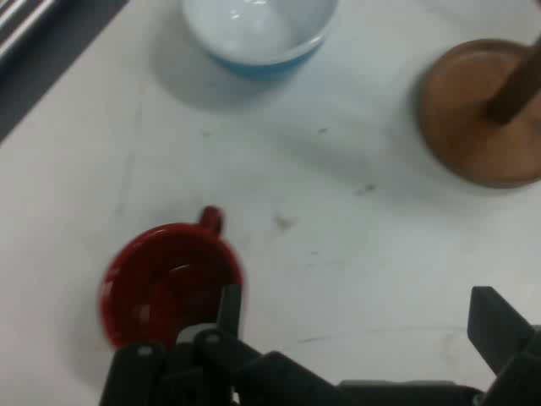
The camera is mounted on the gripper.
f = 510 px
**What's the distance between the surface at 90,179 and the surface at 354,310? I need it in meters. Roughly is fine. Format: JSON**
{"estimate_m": 0.26}

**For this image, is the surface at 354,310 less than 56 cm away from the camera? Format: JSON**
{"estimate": true}

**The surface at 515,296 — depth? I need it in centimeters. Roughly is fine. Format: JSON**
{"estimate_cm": 43}

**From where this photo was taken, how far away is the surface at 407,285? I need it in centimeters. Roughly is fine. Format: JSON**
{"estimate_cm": 44}

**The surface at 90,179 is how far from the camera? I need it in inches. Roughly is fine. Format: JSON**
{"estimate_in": 19}

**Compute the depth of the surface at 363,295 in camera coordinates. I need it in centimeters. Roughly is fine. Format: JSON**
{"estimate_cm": 43}

